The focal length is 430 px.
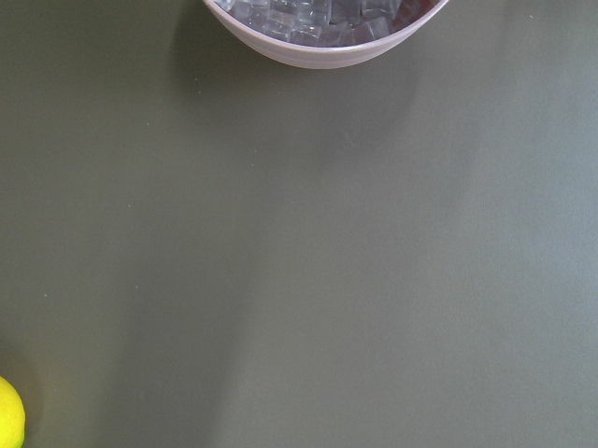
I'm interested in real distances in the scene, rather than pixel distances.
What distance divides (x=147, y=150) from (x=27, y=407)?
218 millimetres

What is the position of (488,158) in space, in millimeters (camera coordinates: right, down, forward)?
(152, -52, 349)

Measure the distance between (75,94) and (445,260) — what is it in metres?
0.326

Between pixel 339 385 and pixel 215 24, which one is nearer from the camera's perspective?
pixel 339 385

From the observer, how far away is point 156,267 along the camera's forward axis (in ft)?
1.114

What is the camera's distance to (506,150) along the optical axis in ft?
1.146

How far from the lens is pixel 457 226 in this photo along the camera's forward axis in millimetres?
344

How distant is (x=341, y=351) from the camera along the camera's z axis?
33.5 cm

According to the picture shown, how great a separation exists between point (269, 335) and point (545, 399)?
0.718 ft

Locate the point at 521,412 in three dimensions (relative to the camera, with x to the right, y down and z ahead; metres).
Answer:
(0.171, 0.146, 0.332)

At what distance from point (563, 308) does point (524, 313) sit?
32 mm

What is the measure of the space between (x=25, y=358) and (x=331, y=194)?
0.884 ft

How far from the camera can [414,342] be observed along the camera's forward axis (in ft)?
1.103

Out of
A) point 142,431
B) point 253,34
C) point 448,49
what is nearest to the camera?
point 253,34

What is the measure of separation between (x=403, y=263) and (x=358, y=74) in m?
0.158

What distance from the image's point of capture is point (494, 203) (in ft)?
1.134

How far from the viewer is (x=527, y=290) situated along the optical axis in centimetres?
34.0

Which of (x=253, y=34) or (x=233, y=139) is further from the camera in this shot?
(x=233, y=139)

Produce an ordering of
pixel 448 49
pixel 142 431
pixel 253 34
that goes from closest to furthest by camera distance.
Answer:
pixel 253 34 < pixel 142 431 < pixel 448 49

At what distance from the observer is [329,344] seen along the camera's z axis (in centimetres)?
33.5

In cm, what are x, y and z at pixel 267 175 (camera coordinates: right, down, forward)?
(-2.6, -3.7, 34.6)

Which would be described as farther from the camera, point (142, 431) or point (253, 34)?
point (142, 431)

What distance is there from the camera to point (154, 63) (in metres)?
0.353
